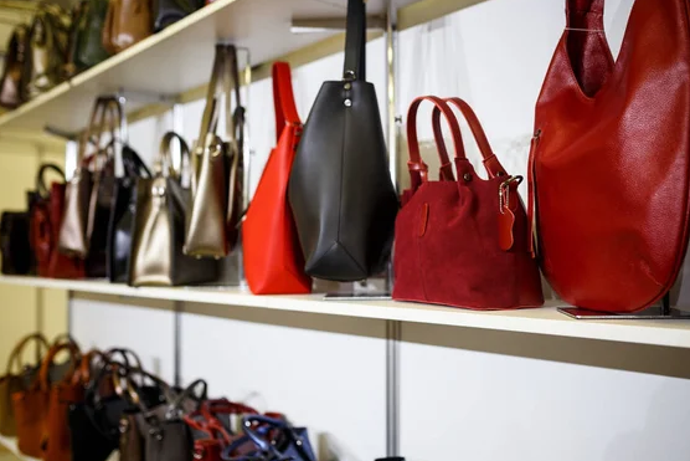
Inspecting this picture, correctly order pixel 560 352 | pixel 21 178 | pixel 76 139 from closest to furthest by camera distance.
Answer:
pixel 560 352 → pixel 76 139 → pixel 21 178

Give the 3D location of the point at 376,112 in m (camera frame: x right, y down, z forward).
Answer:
(0.06, -0.21, 1.18)

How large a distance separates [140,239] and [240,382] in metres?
0.55

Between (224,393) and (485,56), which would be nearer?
(485,56)

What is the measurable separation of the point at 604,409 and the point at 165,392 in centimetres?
116

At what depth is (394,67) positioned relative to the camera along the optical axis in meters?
1.49

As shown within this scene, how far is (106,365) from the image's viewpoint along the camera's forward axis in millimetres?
1998

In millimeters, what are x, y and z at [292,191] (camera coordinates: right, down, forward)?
(-98, -72, 1251)

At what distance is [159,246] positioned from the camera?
1664 mm

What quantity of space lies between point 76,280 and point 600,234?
1.76 meters

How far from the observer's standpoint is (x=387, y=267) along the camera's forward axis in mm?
1374

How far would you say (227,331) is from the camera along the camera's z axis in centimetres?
202

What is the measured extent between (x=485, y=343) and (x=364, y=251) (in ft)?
1.06

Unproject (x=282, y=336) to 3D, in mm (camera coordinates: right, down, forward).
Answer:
(-169, 285, 1815)

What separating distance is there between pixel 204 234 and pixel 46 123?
155 centimetres

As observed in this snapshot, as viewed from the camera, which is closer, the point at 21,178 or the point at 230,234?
the point at 230,234

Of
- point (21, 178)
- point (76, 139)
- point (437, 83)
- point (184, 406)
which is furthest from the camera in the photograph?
point (21, 178)

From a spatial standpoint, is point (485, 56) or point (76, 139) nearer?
point (485, 56)

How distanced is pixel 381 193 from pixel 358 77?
21 centimetres

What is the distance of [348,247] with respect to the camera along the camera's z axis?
116 cm

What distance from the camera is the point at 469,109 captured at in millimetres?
1117

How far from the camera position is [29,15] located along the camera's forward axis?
147 inches

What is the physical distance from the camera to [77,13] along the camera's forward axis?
2318mm
